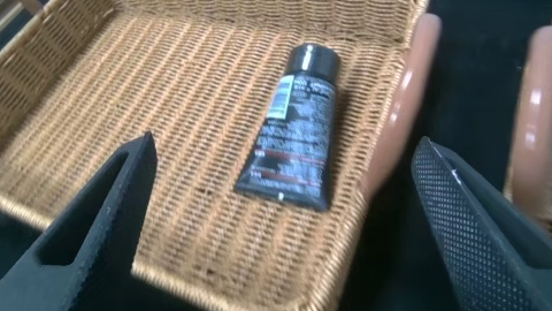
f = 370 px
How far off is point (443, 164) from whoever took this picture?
~11.3 centimetres

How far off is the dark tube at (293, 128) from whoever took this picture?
~28.6 centimetres

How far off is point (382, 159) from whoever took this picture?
~19.4 centimetres

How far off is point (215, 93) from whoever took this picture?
~36.4 centimetres

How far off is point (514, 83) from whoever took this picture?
~32.0 centimetres

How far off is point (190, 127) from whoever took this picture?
~34.8 centimetres

